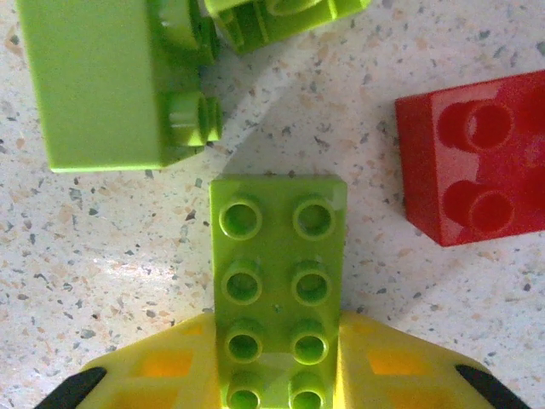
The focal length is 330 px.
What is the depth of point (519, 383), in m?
0.098
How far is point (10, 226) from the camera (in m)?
0.089
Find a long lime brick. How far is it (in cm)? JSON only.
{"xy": [278, 255], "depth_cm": 7.8}
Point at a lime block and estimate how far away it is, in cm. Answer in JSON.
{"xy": [94, 80], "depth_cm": 5.0}
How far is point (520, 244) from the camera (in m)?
0.088
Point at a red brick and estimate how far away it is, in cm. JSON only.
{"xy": [476, 162], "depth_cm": 6.4}
